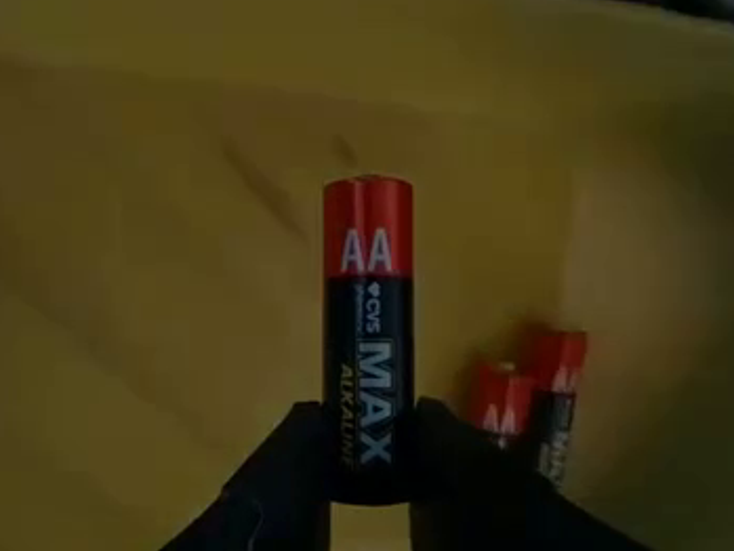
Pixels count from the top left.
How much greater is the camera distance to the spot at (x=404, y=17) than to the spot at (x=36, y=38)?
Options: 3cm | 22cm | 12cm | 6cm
3cm
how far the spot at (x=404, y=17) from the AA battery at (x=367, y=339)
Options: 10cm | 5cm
10cm
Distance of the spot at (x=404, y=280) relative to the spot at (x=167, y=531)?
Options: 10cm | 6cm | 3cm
10cm
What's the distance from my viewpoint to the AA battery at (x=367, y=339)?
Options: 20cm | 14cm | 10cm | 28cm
10cm
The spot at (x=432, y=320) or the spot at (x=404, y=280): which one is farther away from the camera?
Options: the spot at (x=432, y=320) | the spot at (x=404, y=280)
the spot at (x=432, y=320)
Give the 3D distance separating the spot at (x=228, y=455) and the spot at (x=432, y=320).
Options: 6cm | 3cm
6cm
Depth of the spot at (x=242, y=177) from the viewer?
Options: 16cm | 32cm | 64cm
16cm
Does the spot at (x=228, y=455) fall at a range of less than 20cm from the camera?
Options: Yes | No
Yes
